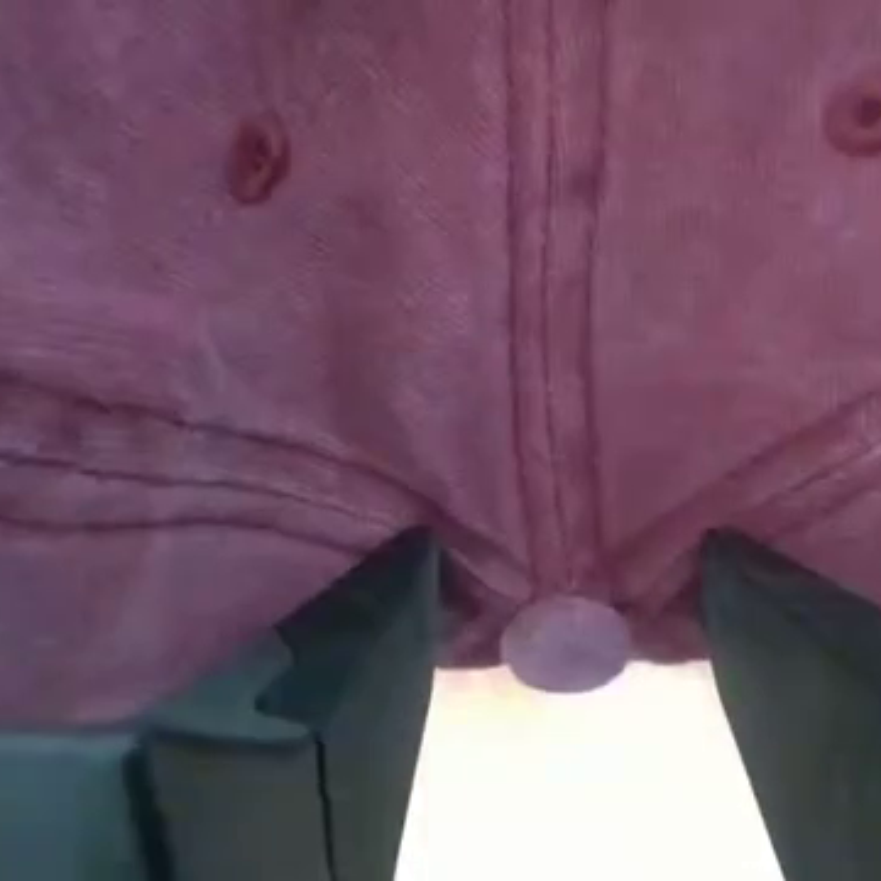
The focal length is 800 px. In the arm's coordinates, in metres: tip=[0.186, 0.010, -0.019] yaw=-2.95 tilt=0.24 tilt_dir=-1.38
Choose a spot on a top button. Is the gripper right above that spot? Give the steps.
Top button: at (566, 642)
Where the gripper would land: (578, 575)
Error right in the picture ≈ -0.001 m
Error up in the picture ≈ -0.010 m
Picture right, in the arm's axes = (cos(yaw), sin(yaw)) = (cos(-2.95), sin(-2.95)) = (-0.982, -0.190)
Picture up, in the arm's axes = (-sin(yaw), cos(yaw)) = (0.190, -0.982)
Move = error right × picture right + error up × picture up = -0.001 × (-0.982, -0.190) + (-0.010) × (0.190, -0.982) = (-0.001, 0.010) m
Goal = tip + move = (0.186, 0.010) + (-0.001, 0.010) = (0.185, 0.020) m
Distance to move = √((-0.001)² + 0.010²) = 0.010 m
Lined up (within 0.02 m)? 0.010 < 0.02, so yes
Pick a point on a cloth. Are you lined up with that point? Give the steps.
Cloth: at (214, 478)
Where the gripper would land: (578, 575)
Error right in the picture ≈ -0.049 m
Error up in the picture ≈ 0.013 m
Picture right, in the arm's axes = (cos(yaw), sin(yaw)) = (cos(-2.95), sin(-2.95)) = (-0.982, -0.190)
Picture up, in the arm's axes = (-sin(yaw), cos(yaw)) = (0.190, -0.982)
Move = error right × picture right + error up × picture up = -0.049 × (-0.982, -0.190) + 0.013 × (0.190, -0.982) = (0.051, -0.003) m
Goal = tip + move = (0.186, 0.010) + (0.051, -0.003) = (0.237, 0.007) m
Distance to move = √(0.051² + (-0.003)²) = 0.051 m
Lined up (within 0.02 m)? 0.051 ≥ 0.02, so no
